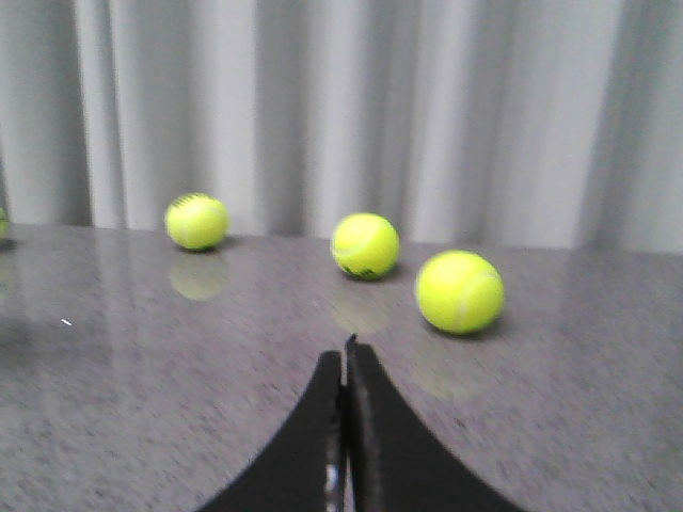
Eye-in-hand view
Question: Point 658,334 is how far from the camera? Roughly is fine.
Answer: 44 cm

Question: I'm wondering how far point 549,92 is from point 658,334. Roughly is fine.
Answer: 31 cm

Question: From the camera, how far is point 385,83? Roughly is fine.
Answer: 64 cm

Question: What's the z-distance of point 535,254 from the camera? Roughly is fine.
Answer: 64 cm

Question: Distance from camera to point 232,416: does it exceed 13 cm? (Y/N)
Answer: Y

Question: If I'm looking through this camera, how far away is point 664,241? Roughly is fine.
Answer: 65 cm

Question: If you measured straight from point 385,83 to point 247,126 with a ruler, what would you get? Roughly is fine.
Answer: 18 cm

